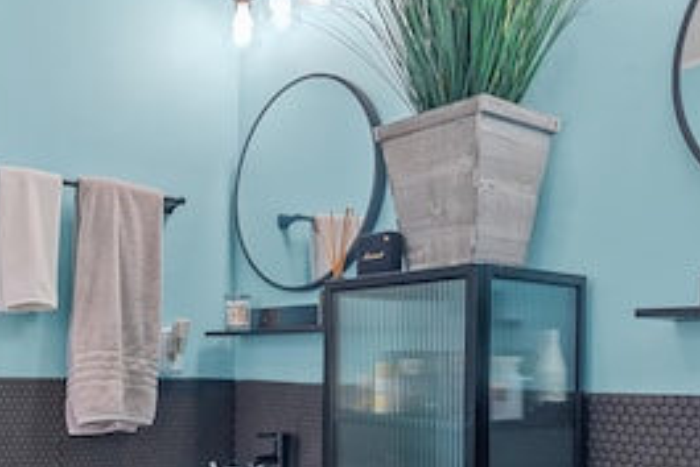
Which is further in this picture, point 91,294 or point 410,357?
point 91,294

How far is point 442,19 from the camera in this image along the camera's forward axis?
1.71 metres

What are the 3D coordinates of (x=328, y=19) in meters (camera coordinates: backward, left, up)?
(-2.36, 0.08, 0.59)

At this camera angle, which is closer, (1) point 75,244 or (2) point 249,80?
(1) point 75,244

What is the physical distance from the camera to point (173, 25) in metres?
2.51

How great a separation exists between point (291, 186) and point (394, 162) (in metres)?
0.69

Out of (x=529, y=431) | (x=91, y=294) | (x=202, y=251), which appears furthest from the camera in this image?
(x=202, y=251)

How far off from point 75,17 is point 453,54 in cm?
116

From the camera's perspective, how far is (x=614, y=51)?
1.77 m

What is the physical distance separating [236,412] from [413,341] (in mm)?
994

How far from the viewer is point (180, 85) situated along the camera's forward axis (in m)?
2.49

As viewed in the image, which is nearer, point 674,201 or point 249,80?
point 674,201

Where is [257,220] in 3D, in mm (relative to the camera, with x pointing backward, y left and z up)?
(-2458, 296, 39)

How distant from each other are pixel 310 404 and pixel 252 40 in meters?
1.18

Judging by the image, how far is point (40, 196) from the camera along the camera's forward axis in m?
2.01

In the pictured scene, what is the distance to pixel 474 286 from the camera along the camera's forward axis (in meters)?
1.51

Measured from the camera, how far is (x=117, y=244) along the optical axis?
211 centimetres

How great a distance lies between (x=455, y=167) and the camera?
1.63 meters

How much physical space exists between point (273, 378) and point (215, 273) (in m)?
0.41

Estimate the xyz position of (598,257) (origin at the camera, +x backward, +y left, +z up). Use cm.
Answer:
(-171, -47, -6)

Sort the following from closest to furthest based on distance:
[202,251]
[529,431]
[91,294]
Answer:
[529,431], [91,294], [202,251]

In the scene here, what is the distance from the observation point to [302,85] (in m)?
2.39

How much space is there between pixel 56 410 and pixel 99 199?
610 millimetres
